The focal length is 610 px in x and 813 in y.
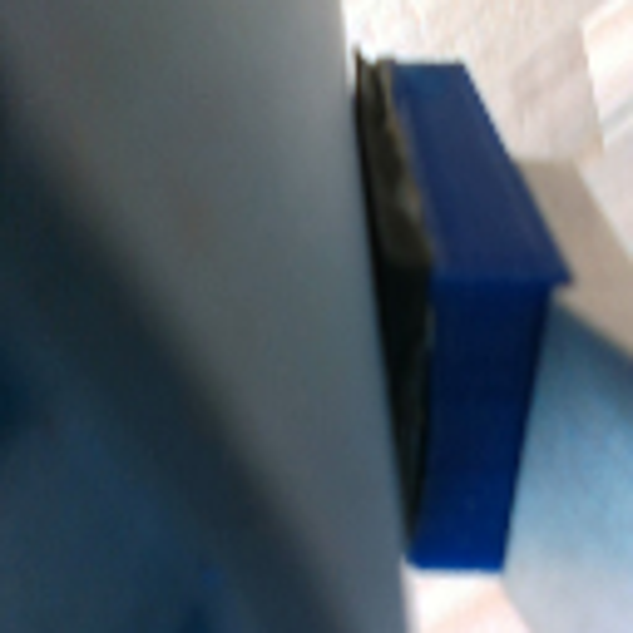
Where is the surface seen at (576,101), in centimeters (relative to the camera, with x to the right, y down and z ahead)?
(7.7, -4.8, 18.4)

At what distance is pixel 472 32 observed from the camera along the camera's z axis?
17.5cm

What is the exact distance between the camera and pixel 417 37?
6.84 inches

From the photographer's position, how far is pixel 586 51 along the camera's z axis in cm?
17.9

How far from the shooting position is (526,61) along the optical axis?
0.587 ft

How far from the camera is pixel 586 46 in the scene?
179mm

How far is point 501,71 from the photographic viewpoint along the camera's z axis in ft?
0.59

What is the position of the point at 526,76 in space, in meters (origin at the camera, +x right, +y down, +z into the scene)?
(0.061, -0.052, 0.181)

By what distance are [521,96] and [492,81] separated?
10 millimetres

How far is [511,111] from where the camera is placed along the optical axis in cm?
18.4

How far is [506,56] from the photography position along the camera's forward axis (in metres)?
0.18

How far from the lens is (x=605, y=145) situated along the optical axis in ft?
0.63

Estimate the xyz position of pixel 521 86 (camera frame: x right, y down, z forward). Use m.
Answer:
(0.060, -0.050, 0.182)
